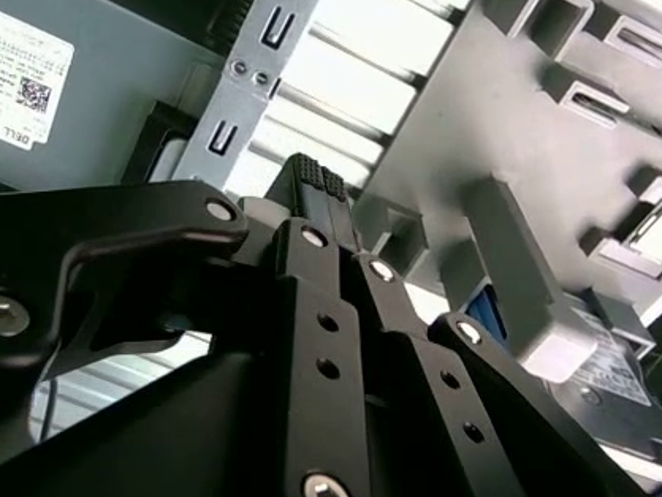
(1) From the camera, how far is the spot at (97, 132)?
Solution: Looks like 20.2cm.
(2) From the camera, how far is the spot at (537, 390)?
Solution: Looks like 11.3cm.
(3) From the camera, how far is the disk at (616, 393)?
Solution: Looks like 35.3cm.
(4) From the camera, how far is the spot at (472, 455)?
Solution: Looks like 8.1cm.
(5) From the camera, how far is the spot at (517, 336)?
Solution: Looks like 28.9cm.
